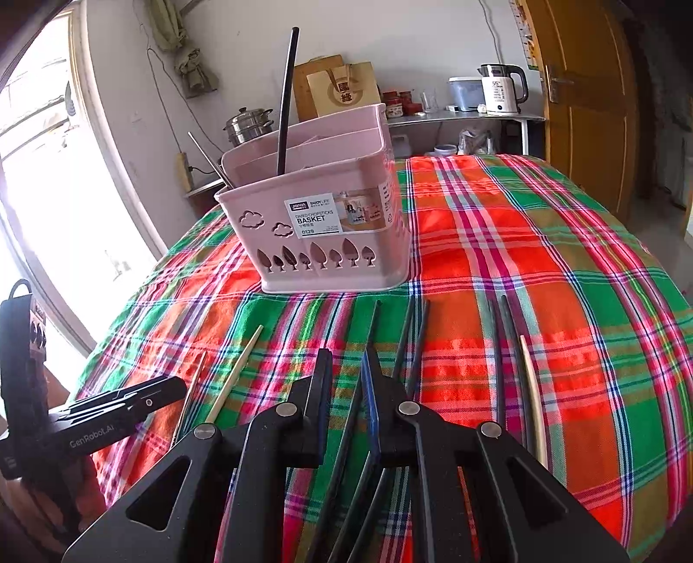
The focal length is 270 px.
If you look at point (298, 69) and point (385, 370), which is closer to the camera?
point (385, 370)

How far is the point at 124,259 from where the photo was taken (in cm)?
259.1

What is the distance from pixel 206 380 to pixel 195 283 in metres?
0.17

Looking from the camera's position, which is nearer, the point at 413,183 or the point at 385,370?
the point at 385,370

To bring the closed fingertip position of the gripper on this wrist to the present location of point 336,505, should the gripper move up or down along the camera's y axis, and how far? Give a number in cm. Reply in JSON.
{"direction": "down", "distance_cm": 7.4}

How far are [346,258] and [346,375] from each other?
9.3cm

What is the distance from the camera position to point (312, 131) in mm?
227

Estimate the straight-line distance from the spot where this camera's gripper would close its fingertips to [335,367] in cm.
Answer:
4.6

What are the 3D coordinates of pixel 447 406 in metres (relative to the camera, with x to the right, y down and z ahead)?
(0.057, 0.065, 0.131)

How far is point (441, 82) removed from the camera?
40.97 inches

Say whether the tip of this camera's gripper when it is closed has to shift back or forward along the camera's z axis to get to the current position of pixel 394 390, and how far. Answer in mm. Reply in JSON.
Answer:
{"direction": "back", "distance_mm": 38}

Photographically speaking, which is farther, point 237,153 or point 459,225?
point 459,225

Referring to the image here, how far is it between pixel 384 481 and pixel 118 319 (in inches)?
17.46

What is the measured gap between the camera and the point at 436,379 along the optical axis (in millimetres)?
146

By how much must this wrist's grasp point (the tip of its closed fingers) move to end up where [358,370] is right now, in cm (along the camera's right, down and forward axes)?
(0.8, 1.5, 3.8)

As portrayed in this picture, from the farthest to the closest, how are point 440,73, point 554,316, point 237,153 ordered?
1. point 440,73
2. point 237,153
3. point 554,316

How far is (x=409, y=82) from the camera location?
3.554 feet

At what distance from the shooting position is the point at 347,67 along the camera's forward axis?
897 millimetres

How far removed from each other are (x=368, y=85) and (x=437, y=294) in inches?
47.90

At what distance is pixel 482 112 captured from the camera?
868 millimetres

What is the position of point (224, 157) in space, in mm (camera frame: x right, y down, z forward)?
(-113, -126, 210)

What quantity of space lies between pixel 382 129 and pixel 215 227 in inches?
16.49

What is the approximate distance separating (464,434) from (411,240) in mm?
214

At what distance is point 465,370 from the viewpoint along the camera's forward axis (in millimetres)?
144

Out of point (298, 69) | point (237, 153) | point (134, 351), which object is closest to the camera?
point (237, 153)

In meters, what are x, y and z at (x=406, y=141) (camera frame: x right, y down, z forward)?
(0.329, -0.784, 1.221)

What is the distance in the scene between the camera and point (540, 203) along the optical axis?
256 millimetres
